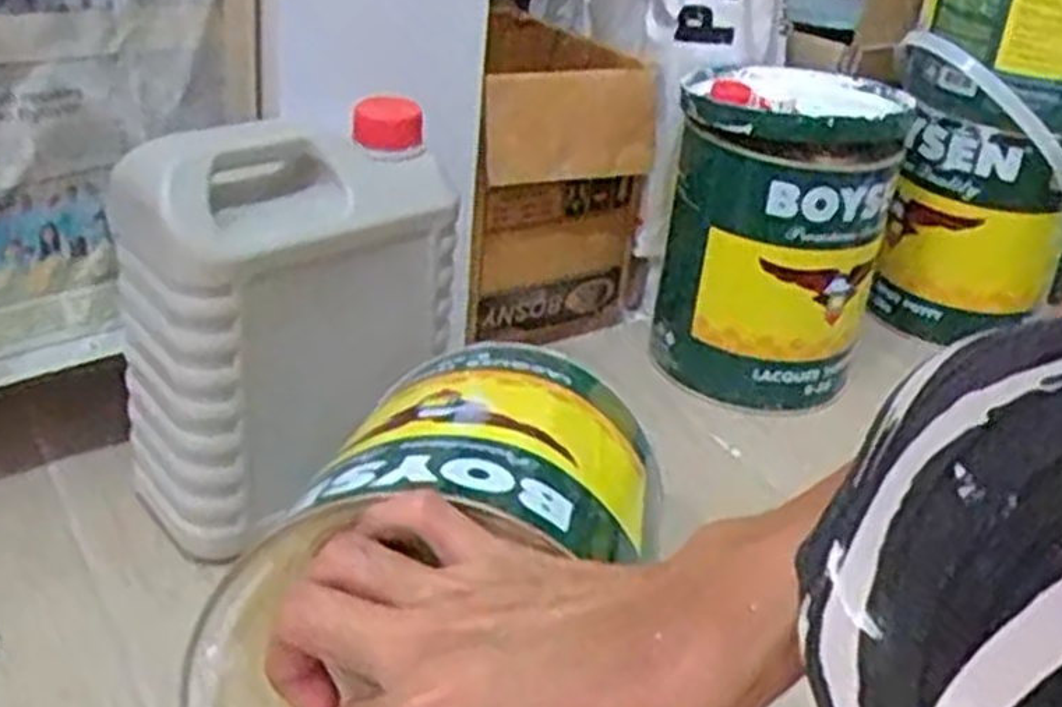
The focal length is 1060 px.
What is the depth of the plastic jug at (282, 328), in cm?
61.1
